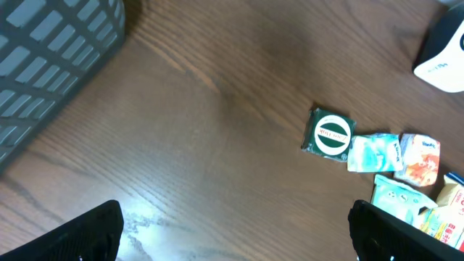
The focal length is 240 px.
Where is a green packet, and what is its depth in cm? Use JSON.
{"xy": [329, 127], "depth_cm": 33.1}
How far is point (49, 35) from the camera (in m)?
0.189
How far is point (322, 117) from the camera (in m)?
0.332
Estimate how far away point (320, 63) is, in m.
0.367
